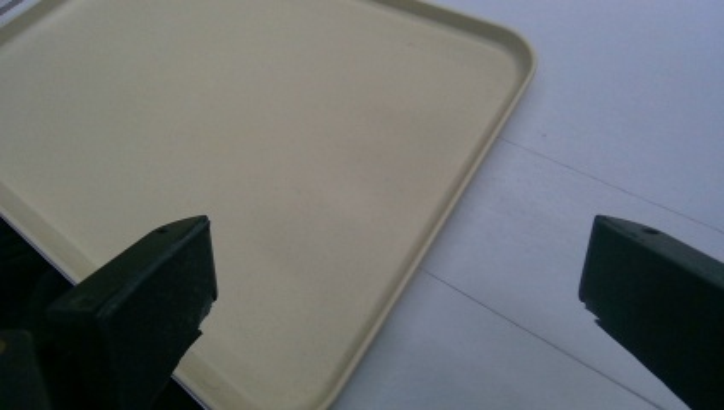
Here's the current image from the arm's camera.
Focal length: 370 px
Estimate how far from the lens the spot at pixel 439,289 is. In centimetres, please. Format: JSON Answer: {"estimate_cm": 18.1}
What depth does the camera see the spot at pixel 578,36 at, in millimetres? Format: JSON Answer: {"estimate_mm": 245}
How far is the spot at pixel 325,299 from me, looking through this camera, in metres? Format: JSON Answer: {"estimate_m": 0.184}
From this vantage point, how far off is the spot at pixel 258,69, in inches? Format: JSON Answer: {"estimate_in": 10.2}
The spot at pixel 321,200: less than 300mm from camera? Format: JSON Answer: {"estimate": true}
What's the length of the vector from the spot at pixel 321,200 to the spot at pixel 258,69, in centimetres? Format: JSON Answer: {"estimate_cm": 11.7}
